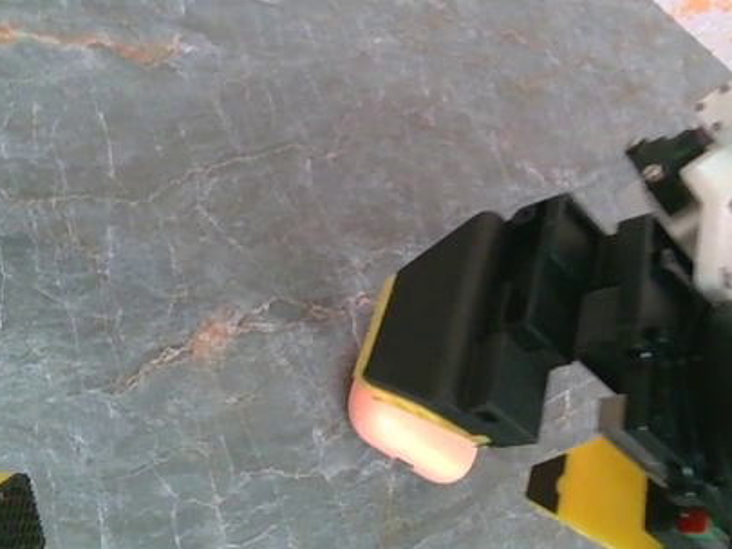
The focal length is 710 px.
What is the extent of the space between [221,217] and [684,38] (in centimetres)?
50.8

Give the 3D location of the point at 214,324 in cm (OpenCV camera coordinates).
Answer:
(-5.0, 1.6, 23.4)

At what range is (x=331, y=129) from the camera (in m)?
0.290

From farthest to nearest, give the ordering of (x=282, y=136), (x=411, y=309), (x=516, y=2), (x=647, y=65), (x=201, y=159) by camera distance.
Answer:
(x=647, y=65)
(x=516, y=2)
(x=282, y=136)
(x=201, y=159)
(x=411, y=309)

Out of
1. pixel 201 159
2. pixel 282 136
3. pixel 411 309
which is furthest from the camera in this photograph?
pixel 282 136

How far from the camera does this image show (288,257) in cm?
26.0

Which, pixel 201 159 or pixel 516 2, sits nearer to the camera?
pixel 201 159

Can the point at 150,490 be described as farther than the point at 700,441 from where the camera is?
Yes

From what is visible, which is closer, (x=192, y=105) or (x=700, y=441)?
(x=700, y=441)

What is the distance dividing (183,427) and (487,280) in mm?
104

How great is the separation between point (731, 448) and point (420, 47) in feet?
0.792

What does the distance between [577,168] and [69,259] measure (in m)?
0.303

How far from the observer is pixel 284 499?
23.6 cm

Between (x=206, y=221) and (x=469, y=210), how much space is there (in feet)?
0.463

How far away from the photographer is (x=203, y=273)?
0.236 m

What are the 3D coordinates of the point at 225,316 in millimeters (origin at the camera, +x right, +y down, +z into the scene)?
(-47, 14, 237)

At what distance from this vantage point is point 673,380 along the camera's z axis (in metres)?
0.167

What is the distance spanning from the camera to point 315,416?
25.2 cm

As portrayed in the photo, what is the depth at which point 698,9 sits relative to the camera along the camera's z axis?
58.0 centimetres

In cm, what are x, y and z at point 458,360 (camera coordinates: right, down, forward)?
(2.2, 2.1, 17.4)

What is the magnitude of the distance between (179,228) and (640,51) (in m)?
0.423

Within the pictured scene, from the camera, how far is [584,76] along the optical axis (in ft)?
1.479

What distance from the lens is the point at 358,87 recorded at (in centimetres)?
30.7
